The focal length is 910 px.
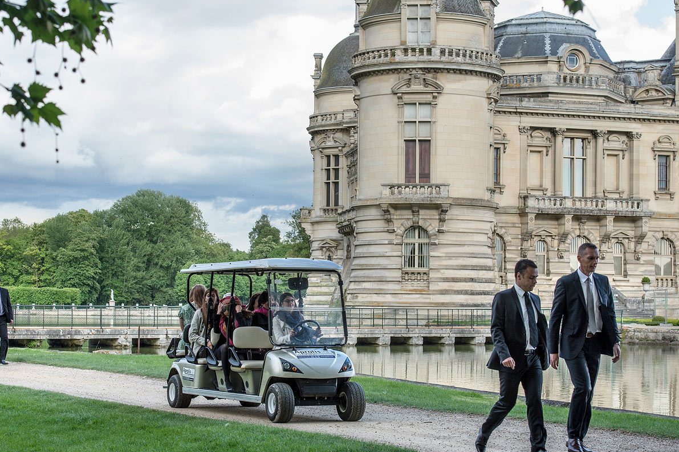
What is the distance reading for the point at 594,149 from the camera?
55.2 meters

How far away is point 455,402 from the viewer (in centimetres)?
1657

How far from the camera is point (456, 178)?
46.3m

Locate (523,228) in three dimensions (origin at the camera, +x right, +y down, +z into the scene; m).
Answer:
(10.71, 0.14, 53.64)

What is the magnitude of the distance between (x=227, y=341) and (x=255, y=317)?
0.71 meters

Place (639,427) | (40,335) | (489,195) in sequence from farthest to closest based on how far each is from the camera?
(489,195) > (40,335) > (639,427)

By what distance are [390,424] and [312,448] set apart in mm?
3466

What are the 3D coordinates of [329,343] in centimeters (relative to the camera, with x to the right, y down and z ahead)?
(-15, 184, 1432)

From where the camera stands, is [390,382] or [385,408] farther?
[390,382]

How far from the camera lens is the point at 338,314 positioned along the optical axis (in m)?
14.5

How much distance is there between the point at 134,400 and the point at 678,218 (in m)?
47.0

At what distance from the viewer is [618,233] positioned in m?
54.3

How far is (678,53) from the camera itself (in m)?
57.4

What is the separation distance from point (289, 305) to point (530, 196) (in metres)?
41.0

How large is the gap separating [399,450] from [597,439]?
11.2ft

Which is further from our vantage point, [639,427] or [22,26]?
[639,427]

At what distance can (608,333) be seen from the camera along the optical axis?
11.0m

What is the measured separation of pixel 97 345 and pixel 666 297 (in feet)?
107

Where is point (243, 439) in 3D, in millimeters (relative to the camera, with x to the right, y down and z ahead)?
(-1153, 2568, 10945)

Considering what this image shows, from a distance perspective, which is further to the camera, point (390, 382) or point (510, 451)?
point (390, 382)

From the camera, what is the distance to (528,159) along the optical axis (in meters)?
54.4

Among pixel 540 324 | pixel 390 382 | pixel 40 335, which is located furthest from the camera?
pixel 40 335

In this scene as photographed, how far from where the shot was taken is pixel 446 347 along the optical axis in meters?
39.9
